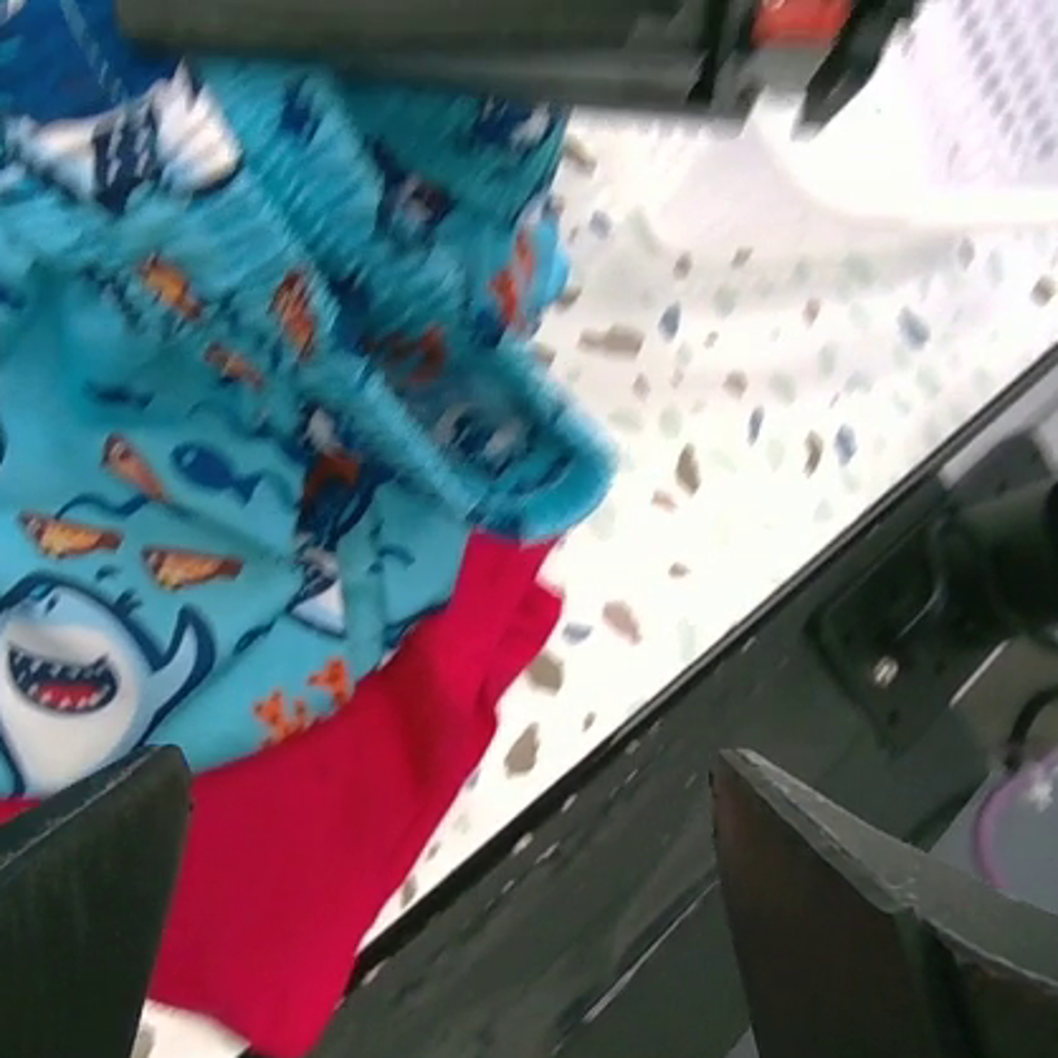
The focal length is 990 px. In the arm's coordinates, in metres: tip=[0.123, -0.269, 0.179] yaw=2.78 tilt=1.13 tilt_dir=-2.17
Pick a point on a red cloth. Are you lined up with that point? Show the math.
Red cloth: pixel (310, 833)
Spot straight below the gripper: (229, 811)
Gap right in the image ≈ 0.025 m
Gap up in the image ≈ -0.006 m
Image right, in the arm's axes = (cos(yaw), sin(yaw)) = (cos(2.78), sin(2.78)) = (-0.935, 0.354)
Image up, in the arm's axes = (-sin(yaw), cos(yaw)) = (-0.354, -0.935)
Move = gap right × image right + gap up × image up = 0.025 × (-0.935, 0.354) + (-0.006) × (-0.354, -0.935) = (-0.021, 0.014) m
New position = tip + move = (0.123, -0.269) + (-0.021, 0.014) = (0.102, -0.255) m
Length of the move = √((-0.021)² + 0.014²) = 0.025 m
Lined up (within 0.02 m)? 0.025 ≥ 0.02, so no
